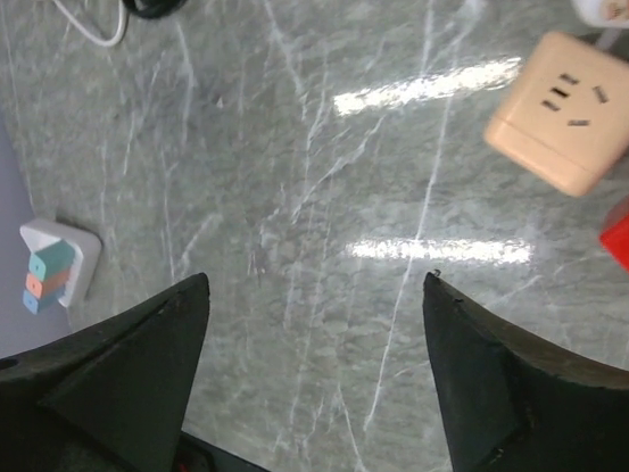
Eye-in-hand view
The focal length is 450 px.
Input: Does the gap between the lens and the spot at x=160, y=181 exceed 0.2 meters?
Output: yep
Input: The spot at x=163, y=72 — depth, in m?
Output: 0.440 meters
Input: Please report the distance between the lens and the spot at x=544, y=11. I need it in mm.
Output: 233 millimeters
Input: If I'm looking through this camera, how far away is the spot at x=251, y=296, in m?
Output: 0.454 meters
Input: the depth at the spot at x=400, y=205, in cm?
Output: 32.1 centimeters
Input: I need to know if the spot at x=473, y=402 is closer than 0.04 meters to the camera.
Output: nope
